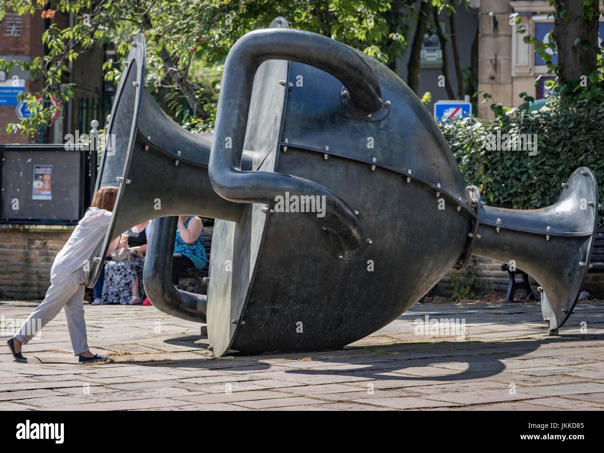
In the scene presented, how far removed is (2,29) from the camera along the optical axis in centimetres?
2452

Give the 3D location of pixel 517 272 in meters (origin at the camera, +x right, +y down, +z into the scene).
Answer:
(2.77, 0.60, 12.16)

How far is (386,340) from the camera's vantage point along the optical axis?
8.18 meters

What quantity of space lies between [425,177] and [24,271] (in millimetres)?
7994

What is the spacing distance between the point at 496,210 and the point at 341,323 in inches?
69.1

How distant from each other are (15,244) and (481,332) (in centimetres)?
732

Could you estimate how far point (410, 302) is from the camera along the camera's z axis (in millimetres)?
7185

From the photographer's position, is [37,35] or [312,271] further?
[37,35]

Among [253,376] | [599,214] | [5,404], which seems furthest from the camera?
[599,214]

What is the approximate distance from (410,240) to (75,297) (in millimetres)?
2535

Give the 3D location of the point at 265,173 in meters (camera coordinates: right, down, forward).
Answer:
(-0.22, -0.32, 5.82)

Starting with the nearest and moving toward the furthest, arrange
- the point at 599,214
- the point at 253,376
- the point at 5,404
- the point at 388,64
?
the point at 5,404
the point at 253,376
the point at 599,214
the point at 388,64

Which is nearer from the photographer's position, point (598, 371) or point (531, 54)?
point (598, 371)

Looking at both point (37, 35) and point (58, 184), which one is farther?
point (37, 35)

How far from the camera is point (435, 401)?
4.86 meters

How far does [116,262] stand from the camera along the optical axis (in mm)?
12355

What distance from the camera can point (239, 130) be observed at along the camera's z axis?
615 cm

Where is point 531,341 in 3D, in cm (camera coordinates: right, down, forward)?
(188, 94, 773)

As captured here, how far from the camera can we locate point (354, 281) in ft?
21.9

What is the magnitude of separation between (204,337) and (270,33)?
329 centimetres

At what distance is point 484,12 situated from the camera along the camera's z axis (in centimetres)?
2617

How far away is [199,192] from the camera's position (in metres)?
6.91
